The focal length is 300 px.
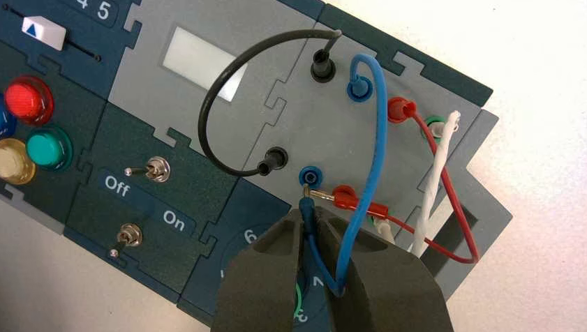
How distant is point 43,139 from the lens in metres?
0.190

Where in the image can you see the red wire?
[451,197]

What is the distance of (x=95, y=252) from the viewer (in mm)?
212

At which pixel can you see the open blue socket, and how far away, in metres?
(310, 176), 0.176 metres

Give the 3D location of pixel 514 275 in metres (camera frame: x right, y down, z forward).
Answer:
(0.188, 0.094, 0.253)

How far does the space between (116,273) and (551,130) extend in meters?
0.424

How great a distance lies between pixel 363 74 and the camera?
160 mm

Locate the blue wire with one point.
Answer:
(379, 127)

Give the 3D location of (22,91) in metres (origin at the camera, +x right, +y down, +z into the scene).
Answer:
(-0.173, -0.047, 0.186)

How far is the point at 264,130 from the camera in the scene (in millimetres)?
175

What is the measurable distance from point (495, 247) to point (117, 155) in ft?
0.993

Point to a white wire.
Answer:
(433, 183)

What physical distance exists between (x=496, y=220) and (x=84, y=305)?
1.348 ft

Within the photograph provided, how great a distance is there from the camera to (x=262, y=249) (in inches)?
3.55

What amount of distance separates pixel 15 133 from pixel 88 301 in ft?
0.729

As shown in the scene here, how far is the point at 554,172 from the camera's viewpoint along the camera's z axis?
0.234 meters

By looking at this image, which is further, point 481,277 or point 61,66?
point 481,277

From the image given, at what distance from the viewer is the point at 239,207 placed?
0.187m

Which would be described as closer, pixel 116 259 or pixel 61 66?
pixel 61 66

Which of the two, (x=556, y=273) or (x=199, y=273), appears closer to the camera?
(x=199, y=273)

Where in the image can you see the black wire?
(204, 114)

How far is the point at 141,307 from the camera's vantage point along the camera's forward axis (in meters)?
0.321
